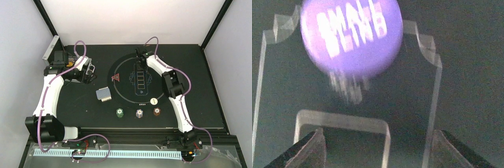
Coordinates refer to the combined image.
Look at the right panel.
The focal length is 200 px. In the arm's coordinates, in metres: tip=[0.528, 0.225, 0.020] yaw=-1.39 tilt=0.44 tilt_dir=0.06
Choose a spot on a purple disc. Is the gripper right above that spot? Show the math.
Purple disc: at (351, 22)
Going straight down, the gripper lands at: (378, 137)
Gap right in the image ≈ -0.012 m
Gap up in the image ≈ 0.055 m
Image right, in the arm's axes = (cos(yaw), sin(yaw)) = (cos(-1.39), sin(-1.39)) = (0.180, -0.984)
Image up, in the arm's axes = (-sin(yaw), cos(yaw)) = (0.984, 0.180)
Move = gap right * image right + gap up * image up = -0.012 * (0.180, -0.984) + 0.055 * (0.984, 0.180) = (0.052, 0.022) m
Goal = tip + move = (0.528, 0.225) + (0.052, 0.022) = (0.580, 0.247) m
Distance to move = sqrt(0.052^2 + 0.022^2) = 0.056 m
Lined up (within 0.02 m)? 0.056 >= 0.02, so no
